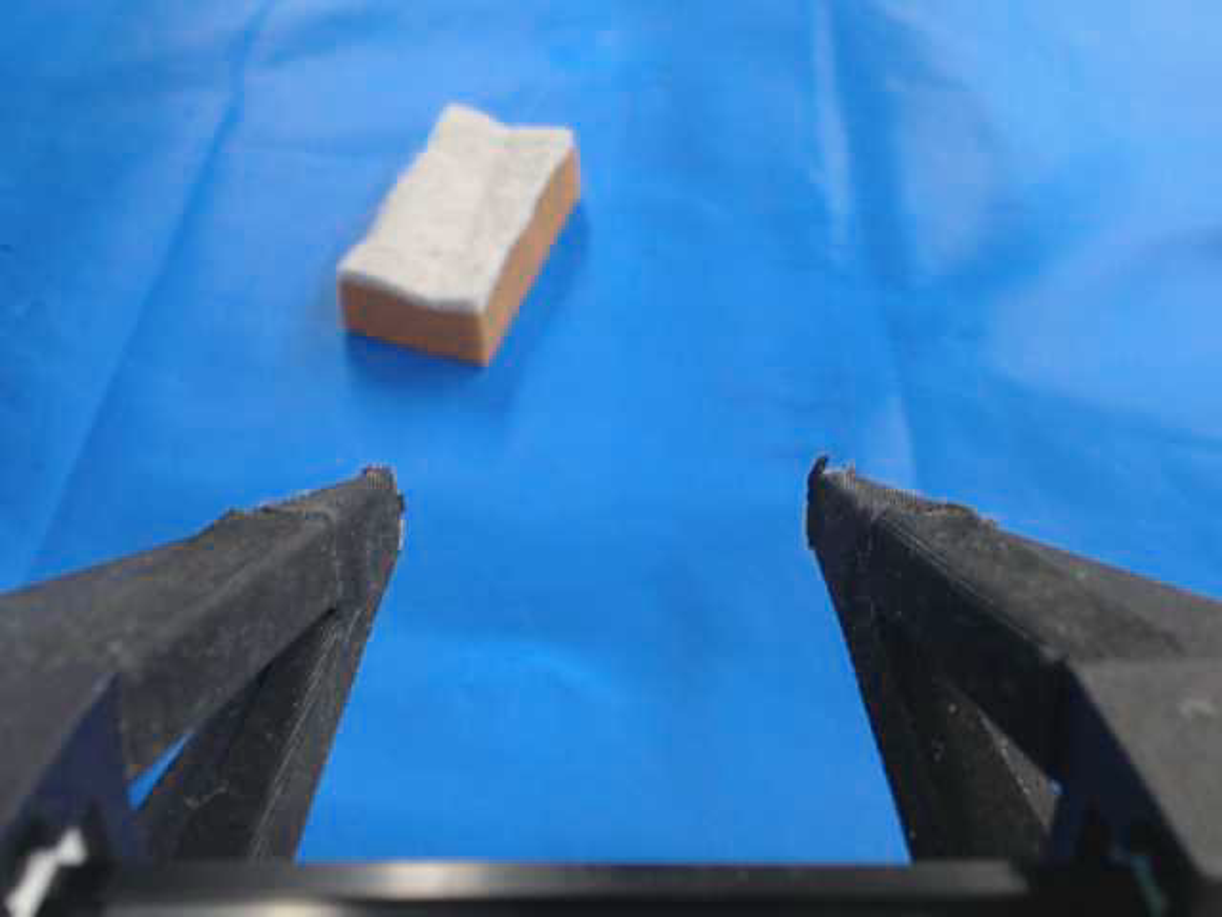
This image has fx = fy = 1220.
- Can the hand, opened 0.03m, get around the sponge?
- no
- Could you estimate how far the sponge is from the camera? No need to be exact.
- Roughly 0.44m.
